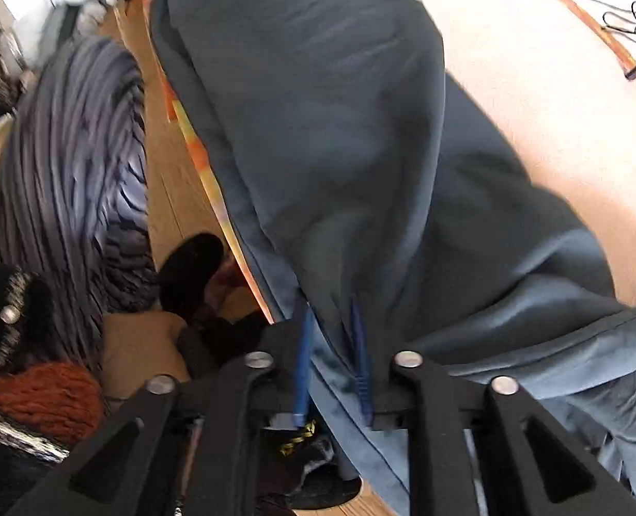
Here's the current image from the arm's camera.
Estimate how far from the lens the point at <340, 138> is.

Depth: 173 mm.

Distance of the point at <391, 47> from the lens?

Somewhere near 186 mm.

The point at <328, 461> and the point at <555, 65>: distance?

Looks like 609 mm.

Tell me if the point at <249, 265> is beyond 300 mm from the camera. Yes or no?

No.

